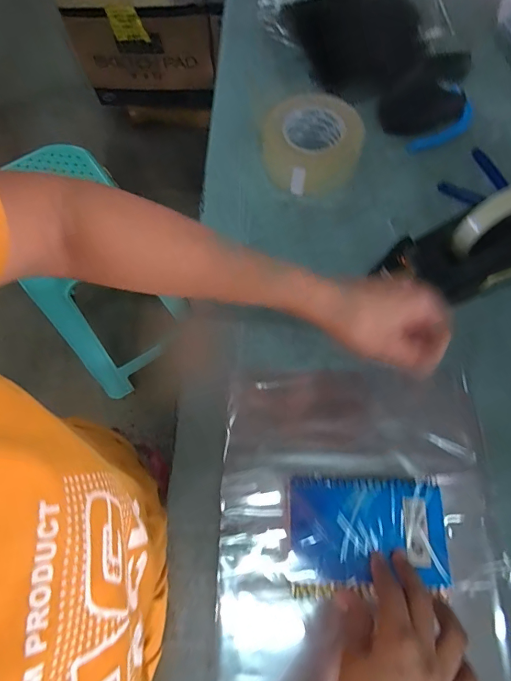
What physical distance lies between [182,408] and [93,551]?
26.3 cm

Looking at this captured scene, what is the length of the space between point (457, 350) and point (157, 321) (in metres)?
1.184

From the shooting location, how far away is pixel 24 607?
0.576ft

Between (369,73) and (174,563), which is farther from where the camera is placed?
(369,73)

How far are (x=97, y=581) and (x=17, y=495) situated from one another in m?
0.064

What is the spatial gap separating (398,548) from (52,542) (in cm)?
27.4

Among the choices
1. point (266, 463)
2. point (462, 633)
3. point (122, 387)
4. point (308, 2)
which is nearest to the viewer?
point (462, 633)

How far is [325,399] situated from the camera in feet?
1.539

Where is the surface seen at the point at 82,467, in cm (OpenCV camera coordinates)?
(-8.8, 6.5, 21.5)

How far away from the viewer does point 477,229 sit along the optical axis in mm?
430

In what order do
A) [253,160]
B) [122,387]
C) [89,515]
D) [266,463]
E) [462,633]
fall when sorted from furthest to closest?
1. [122,387]
2. [253,160]
3. [266,463]
4. [462,633]
5. [89,515]

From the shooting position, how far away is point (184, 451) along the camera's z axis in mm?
446

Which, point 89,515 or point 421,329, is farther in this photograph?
point 421,329

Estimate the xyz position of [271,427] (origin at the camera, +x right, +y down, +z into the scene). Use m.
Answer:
(0.017, 0.095, 0.461)

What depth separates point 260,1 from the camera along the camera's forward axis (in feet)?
2.394

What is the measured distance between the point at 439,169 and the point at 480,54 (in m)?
0.290

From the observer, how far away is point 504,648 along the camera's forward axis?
367mm

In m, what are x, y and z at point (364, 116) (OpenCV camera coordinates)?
(0.156, -0.320, 0.600)

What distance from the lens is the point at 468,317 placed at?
19.24 inches

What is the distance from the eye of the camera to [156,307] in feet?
4.846

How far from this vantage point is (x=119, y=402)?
4.392 feet

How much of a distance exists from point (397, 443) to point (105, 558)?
325 millimetres

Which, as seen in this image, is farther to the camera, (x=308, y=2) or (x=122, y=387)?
(x=122, y=387)
